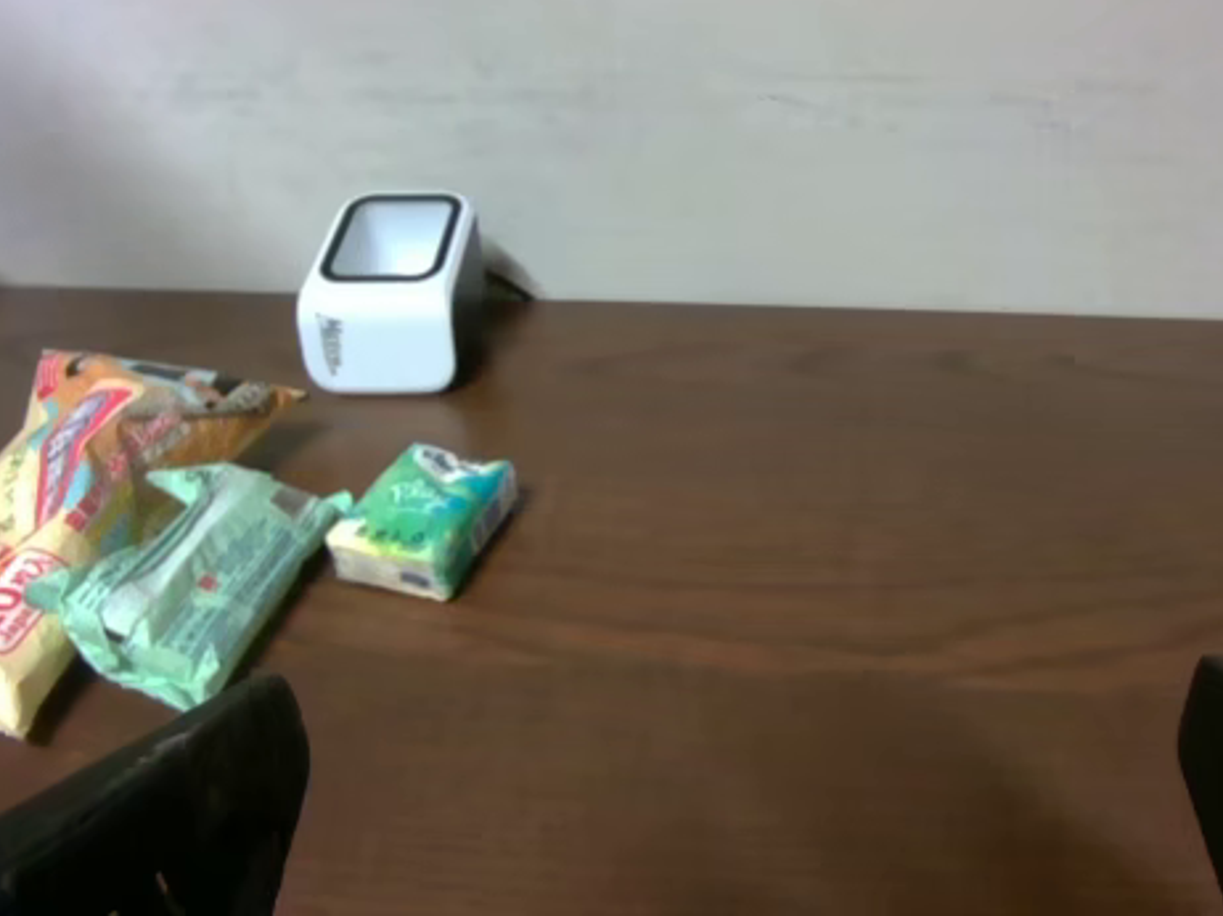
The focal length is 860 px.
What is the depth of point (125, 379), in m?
0.381
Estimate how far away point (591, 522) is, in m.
0.395
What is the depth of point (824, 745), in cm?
28.8
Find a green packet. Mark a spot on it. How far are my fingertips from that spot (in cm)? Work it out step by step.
Where the fingertips would meet: at (726, 750), depth ≈ 9.5 cm
Green packet: at (162, 610), depth ≈ 30.0 cm
Forward = object depth - fingertip depth = 30.0 - 9.5 = 20.5 cm
Right of the fingertips ≈ -19.9 cm
Down from the fingertips ≈ 2.7 cm
Distance = √(forward² + right² + down²) = √(20.5² + (-19.9)² + 2.7²) = 28.7 cm
